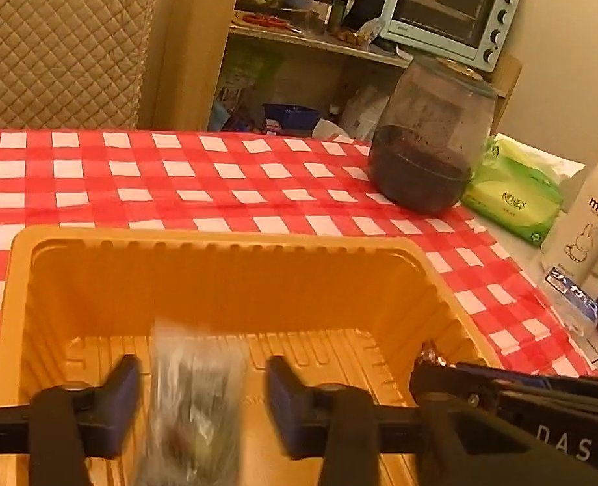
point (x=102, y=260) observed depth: 259 mm
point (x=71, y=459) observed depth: 66 mm
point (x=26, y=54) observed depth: 844 mm
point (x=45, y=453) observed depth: 66 mm
